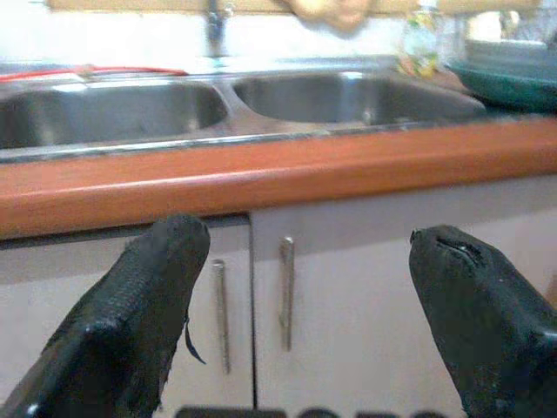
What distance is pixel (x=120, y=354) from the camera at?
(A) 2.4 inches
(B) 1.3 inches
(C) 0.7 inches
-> (A) 2.4 inches
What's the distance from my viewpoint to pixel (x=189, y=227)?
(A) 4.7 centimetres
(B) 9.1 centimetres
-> (B) 9.1 centimetres
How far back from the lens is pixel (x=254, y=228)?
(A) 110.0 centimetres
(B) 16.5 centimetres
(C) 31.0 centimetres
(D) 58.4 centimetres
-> (C) 31.0 centimetres
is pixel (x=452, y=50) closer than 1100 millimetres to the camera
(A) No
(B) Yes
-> (B) Yes
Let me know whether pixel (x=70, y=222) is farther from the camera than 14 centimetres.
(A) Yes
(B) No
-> (A) Yes
